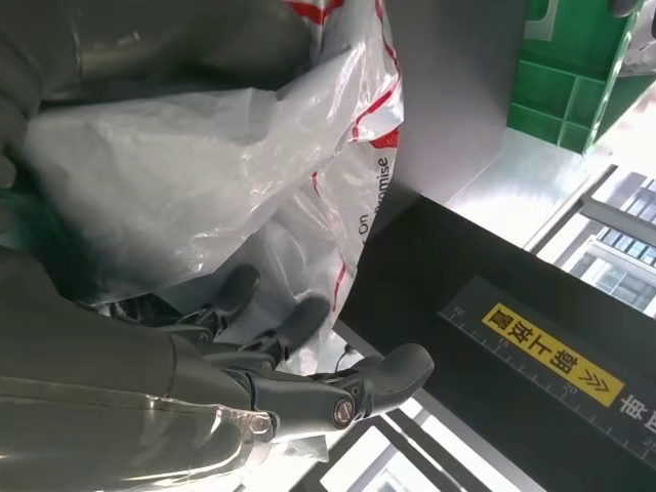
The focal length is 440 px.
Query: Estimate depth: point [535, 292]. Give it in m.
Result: Around 0.33 m
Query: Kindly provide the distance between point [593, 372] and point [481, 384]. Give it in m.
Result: Around 0.07 m
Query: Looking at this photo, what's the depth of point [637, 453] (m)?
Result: Around 0.25 m
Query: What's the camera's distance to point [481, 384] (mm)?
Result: Around 296 mm
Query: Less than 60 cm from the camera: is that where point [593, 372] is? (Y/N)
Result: Y
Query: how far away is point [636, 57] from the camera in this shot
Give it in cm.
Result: Around 46 cm
